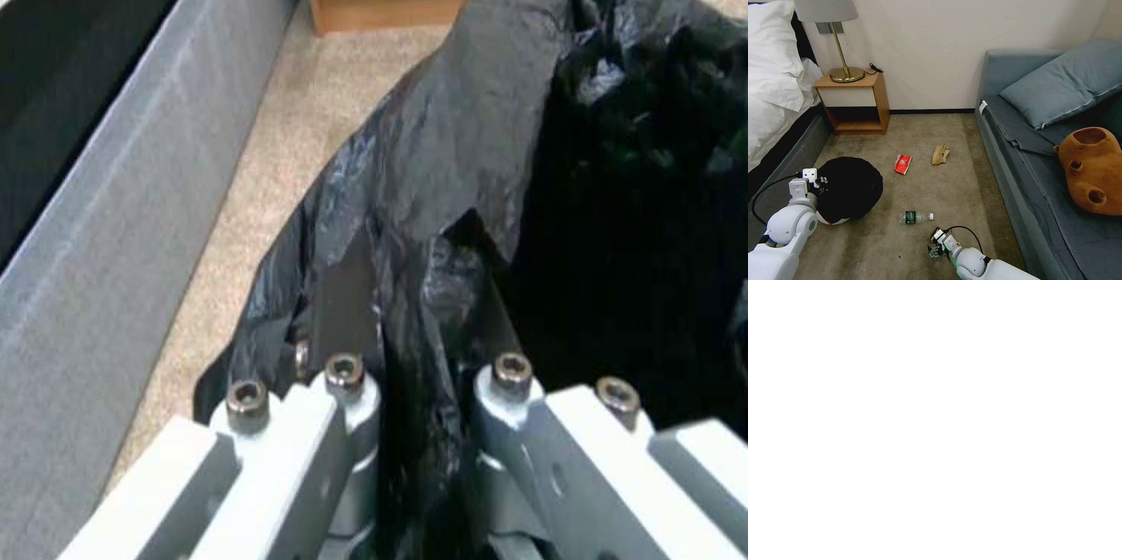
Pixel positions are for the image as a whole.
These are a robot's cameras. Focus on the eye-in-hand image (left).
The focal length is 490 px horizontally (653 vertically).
* **the spot at column 457, row 273 to the spot at column 165, row 80 dist (inches):** 21.0
* **the spot at column 628, row 56 → the spot at column 731, row 472 length (inches):** 4.6
* **farther item, the spot at column 64, row 39 vs the spot at column 462, row 81:** spot at column 64, row 39
* **sensor-to-spot at column 628, row 56 distance (inches):** 6.3
* **the spot at column 165, row 80 range from camera (inches):** 21.4
* **the spot at column 731, row 472 observed depth (inches):** 2.9
* **3D dist the spot at column 113, row 51 to the spot at column 64, row 39 (inches):** 2.6
